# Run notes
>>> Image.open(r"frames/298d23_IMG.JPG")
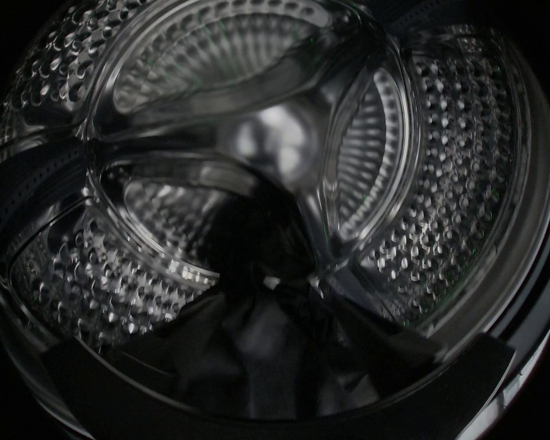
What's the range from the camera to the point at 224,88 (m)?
0.103 m
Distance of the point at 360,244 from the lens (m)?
0.253 m
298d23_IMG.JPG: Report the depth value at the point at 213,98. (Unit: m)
0.107 m
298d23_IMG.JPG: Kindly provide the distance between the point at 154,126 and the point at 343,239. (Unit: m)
0.309 m
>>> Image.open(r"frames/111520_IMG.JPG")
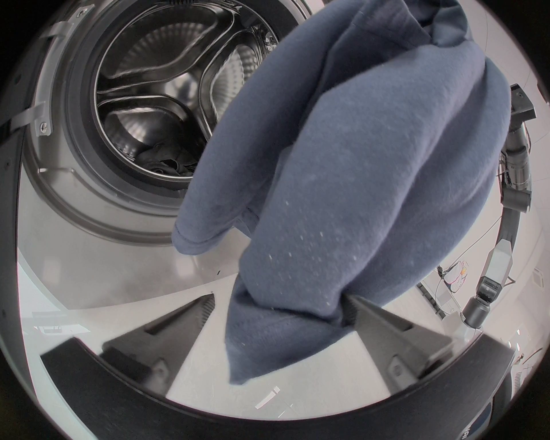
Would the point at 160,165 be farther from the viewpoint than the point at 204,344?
No
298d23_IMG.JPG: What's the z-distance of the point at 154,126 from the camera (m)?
0.113 m
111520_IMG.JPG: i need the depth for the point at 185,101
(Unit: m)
0.286 m
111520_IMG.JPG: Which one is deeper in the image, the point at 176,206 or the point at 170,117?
The point at 170,117
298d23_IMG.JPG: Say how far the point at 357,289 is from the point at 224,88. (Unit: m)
0.314 m
